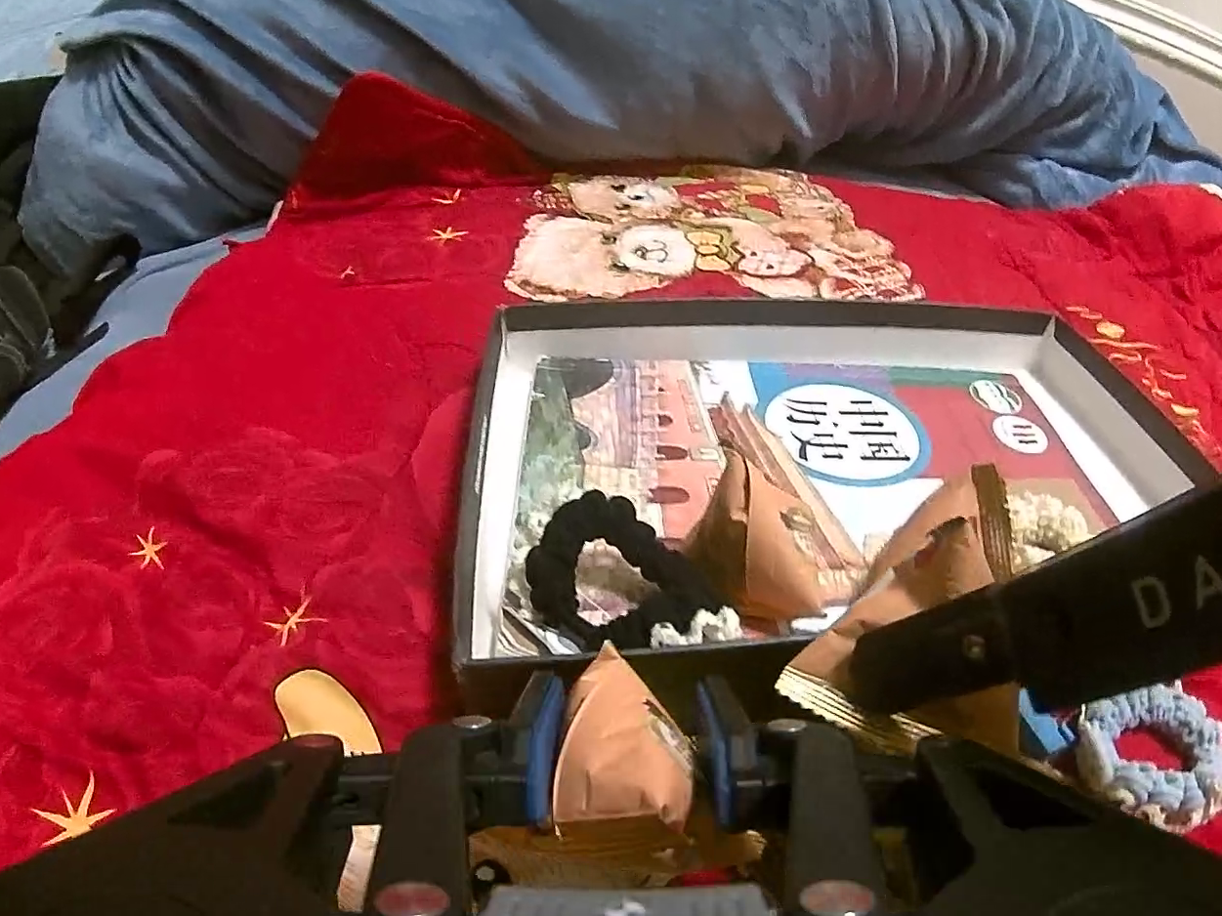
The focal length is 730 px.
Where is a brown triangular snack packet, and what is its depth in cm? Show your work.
Location: (746, 549)
Opposite edges: (707, 507), (825, 601)
Size in the image = sqrt((825 - 707)**2 + (601 - 507)**2) = 151 px
Real size ~ 4.7 cm
Distance from the camera = focal length * real size / size in the image = 730 * 4.7 / 151 = 22.7 cm
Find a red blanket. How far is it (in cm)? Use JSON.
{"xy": [236, 514], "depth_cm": 25.7}
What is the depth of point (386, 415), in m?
0.316
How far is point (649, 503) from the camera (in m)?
0.280
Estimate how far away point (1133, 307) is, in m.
0.471
